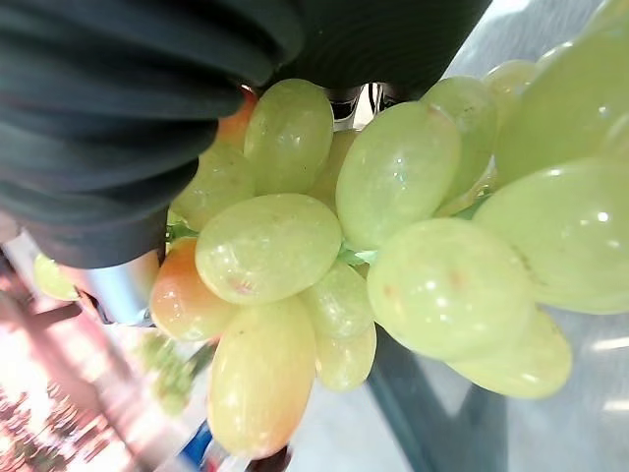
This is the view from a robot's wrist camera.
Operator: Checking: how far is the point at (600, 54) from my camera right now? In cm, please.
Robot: The point at (600, 54) sits about 6.1 cm away.
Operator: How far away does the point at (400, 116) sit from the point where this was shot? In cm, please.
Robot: Looks like 7.5 cm.
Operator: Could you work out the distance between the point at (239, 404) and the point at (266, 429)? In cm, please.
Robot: Roughly 0.9 cm.
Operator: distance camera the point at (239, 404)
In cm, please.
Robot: Somewhere near 7.2 cm.
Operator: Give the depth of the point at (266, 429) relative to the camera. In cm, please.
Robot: It's roughly 7.4 cm from the lens.
